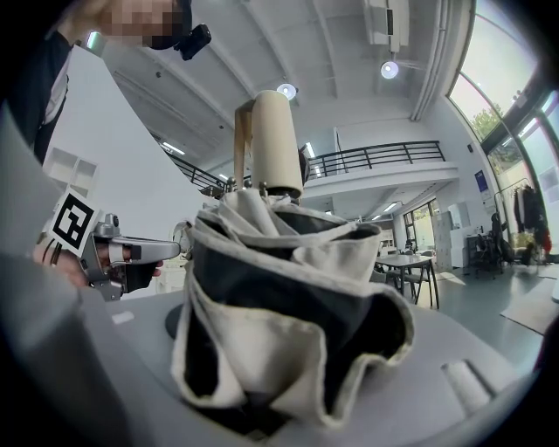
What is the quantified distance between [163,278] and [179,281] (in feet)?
0.759

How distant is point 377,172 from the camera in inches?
108.10

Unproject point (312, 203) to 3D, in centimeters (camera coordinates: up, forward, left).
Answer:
(52.2, 405.6, -101.6)

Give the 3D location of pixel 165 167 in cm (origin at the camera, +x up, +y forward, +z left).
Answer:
(94.6, 181.7, 202.5)

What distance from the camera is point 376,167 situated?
3.064m

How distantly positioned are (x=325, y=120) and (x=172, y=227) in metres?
5.300

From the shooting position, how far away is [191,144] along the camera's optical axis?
4981mm

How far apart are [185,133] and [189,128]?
31.9 cm

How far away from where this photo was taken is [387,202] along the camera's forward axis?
3.788m

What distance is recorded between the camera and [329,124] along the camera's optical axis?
151.81 inches

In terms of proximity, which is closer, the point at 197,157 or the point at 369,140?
the point at 369,140

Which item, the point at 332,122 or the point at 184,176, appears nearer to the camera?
the point at 184,176

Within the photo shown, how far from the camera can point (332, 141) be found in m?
4.360

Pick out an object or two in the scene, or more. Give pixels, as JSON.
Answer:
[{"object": "folded cream-and-black fabric umbrella", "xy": [288, 315]}]

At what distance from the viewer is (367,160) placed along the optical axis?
3.108 meters

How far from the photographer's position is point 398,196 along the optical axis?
11.020 feet

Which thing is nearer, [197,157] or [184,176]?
[184,176]

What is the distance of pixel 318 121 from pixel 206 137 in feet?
15.064
